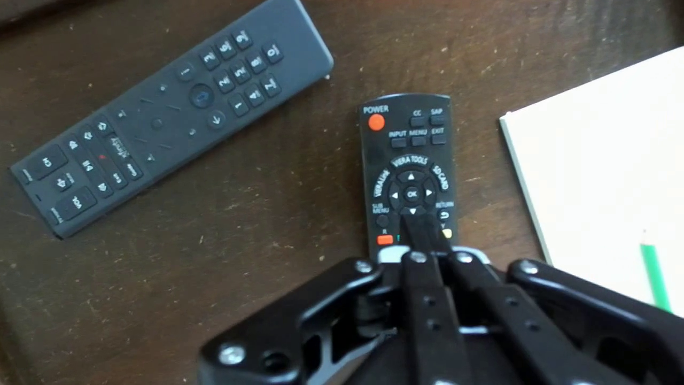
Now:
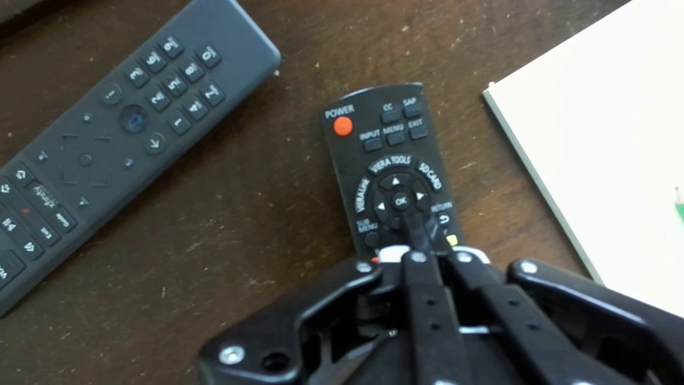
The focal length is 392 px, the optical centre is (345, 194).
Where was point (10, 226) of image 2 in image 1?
[89, 168]
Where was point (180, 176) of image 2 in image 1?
[229, 146]
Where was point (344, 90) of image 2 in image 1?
[381, 95]
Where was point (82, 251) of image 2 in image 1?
[139, 194]
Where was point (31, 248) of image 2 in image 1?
[103, 188]
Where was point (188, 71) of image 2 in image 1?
[253, 63]
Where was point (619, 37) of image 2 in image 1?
[630, 90]
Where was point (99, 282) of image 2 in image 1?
[150, 222]
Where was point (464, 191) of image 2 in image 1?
[465, 200]
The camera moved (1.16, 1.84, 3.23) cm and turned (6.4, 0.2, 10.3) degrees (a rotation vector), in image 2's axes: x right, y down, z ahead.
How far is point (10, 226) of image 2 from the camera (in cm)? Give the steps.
Same point in image 1: (89, 168)
Lens distortion: small
With the camera's turn undone = (89, 168) rotated by (-6.4, -0.2, -10.3) degrees = (89, 258)
Parallax in x = 89 - 10 = 79 px
Pixels from centre = 89 - 345 = -256 px
Depth = (focal length * move right - pixels from centre * move ahead) / parallax = (392 * 1.16 - (-256) * 3.23) / 79 = (454.72 - (-826.88)) / 79 = 1281.6 / 79 = 16.2 cm
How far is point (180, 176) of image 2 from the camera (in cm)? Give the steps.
Same point in image 1: (229, 146)
Lens distortion: small
With the camera's turn undone = (229, 146) rotated by (-6.4, -0.2, -10.3) degrees = (225, 211)
Parallax in x = 225 - 180 = 45 px
Pixels from centre = 225 - 345 = -120 px
Depth = (focal length * move right - pixels from centre * move ahead) / parallax = (392 * 1.16 - (-120) * 3.23) / 45 = (454.72 - (-387.6)) / 45 = 842.32 / 45 = 18.7 cm
